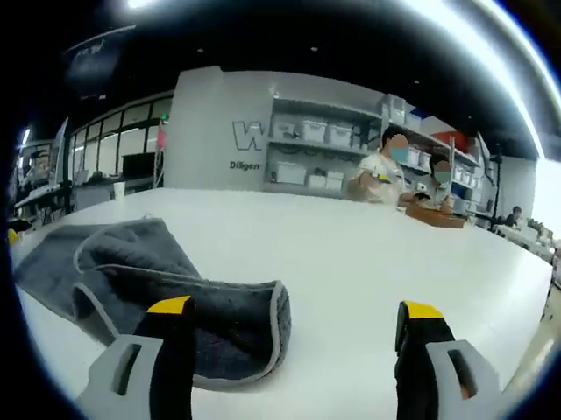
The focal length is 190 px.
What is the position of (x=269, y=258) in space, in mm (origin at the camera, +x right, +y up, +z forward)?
(-36, -69, 310)

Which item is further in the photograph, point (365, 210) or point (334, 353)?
point (365, 210)

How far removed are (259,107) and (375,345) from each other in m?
2.985

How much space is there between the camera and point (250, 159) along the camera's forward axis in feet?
8.644

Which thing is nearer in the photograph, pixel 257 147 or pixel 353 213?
pixel 353 213

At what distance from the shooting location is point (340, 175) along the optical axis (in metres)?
2.435

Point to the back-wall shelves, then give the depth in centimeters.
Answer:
(324,157), 270.2 centimeters

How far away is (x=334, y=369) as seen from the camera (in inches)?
4.48

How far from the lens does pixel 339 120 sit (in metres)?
2.559

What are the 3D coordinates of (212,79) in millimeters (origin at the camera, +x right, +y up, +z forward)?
(-1243, 2227, 2131)

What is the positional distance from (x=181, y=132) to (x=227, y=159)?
920mm

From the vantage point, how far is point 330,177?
2.437 m

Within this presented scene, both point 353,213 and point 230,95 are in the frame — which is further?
point 230,95

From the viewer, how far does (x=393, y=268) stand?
0.987 ft

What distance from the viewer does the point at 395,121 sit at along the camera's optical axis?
6.762ft

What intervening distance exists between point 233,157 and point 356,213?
2334mm

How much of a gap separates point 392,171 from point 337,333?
4.467ft

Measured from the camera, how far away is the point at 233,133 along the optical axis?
98.29 inches
